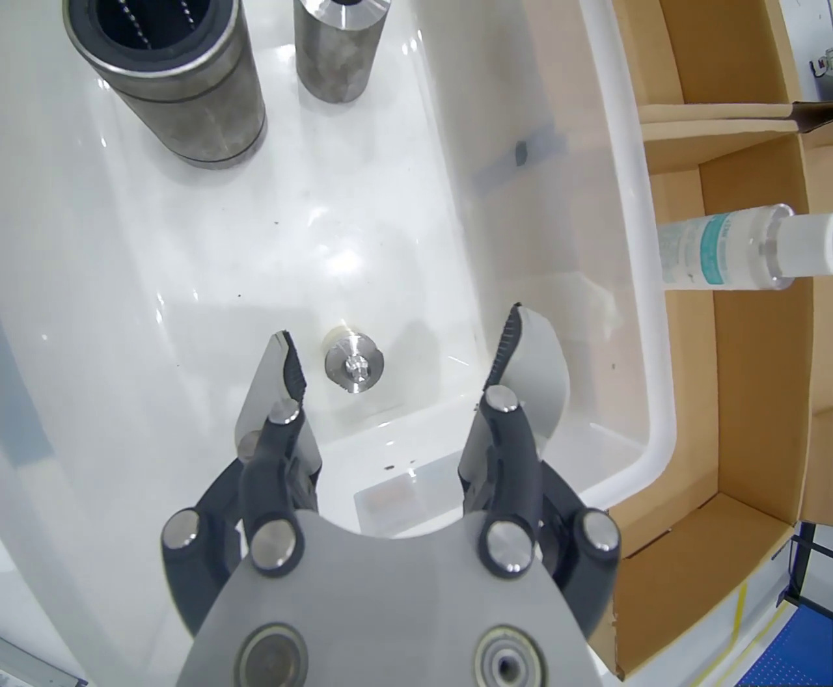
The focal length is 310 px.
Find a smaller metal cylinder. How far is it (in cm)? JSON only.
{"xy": [338, 48], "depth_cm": 12.1}
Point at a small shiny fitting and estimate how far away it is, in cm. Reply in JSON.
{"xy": [353, 368], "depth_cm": 15.6}
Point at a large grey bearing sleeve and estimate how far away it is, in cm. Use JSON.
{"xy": [172, 79], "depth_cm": 8.7}
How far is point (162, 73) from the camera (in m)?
0.085
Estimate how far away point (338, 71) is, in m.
0.135
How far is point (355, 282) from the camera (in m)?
0.170
